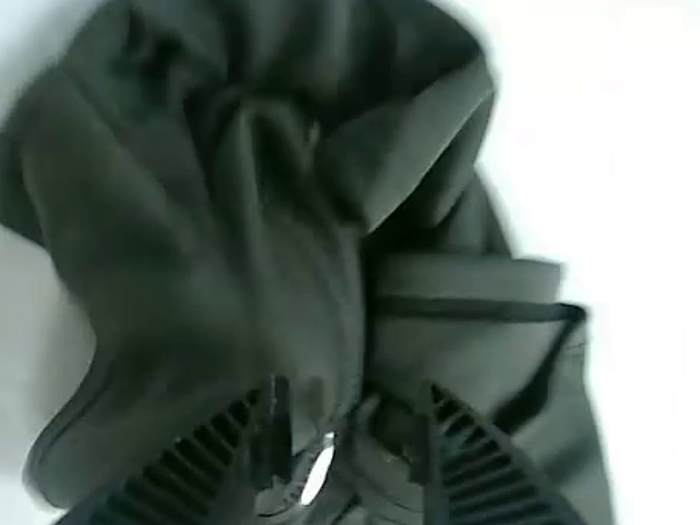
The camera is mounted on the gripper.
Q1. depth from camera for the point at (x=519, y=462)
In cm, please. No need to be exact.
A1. Seen from the camera, the point at (x=519, y=462) lies at a depth of 11 centimetres.

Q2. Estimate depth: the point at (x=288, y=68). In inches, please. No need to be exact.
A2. The estimated depth of the point at (x=288, y=68) from the camera is 8 inches.

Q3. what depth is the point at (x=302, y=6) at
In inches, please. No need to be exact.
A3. The distance from the camera to the point at (x=302, y=6) is 8 inches.

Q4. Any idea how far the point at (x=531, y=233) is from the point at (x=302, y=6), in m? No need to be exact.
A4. The direct distance between the point at (x=531, y=233) and the point at (x=302, y=6) works out to 0.11 metres.

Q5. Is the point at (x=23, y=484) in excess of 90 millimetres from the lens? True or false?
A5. True.

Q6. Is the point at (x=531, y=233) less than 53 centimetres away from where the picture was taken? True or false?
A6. True.

